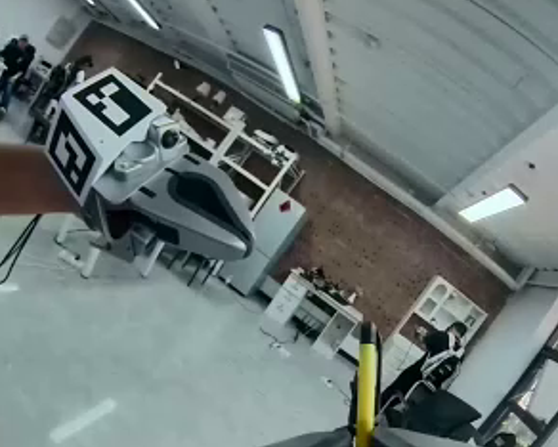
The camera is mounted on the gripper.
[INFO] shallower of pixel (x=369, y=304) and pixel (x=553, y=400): Pixel (x=553, y=400).
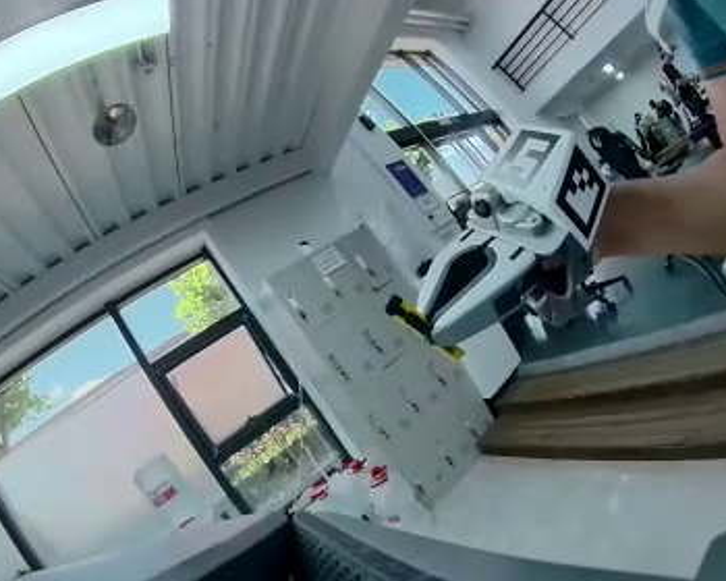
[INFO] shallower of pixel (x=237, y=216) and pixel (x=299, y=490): Pixel (x=299, y=490).
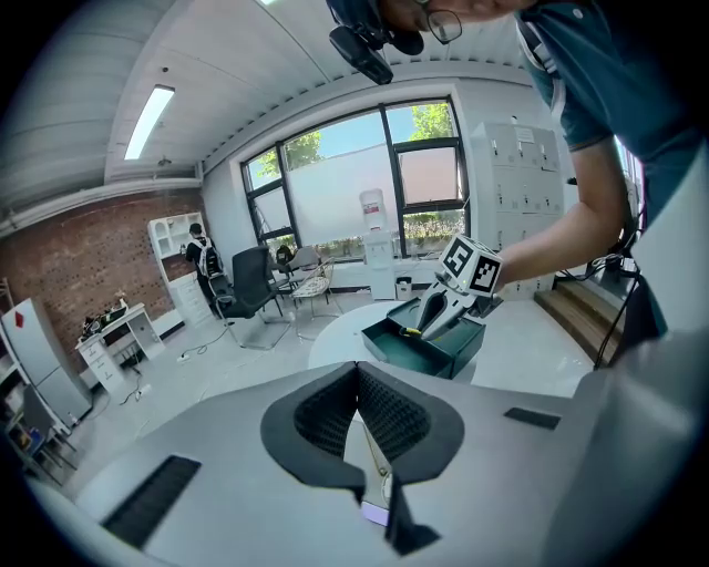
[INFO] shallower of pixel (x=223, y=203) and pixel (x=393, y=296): Pixel (x=393, y=296).
